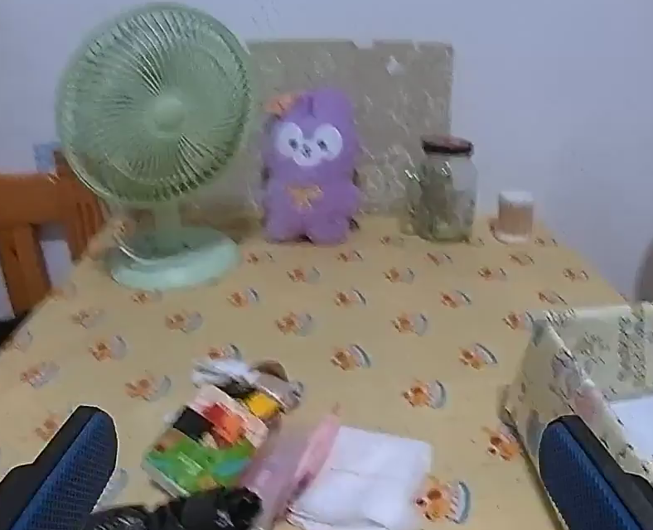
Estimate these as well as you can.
Q: Please compute the straight-line distance between point <612, 243> and point <359, 364>. Report lengths in metres.
A: 0.678
Q: Please compute the straight-line distance between point <222, 287> and point <550, 527>. Report lengths in metres.
A: 0.445
Q: Please compute the straight-line distance between point <538, 334> and point <510, 178>. Report lengths in metres.
A: 0.554
Q: Point <538, 334> and point <87, 248>: which of them is farther from the lens?
A: point <87, 248>
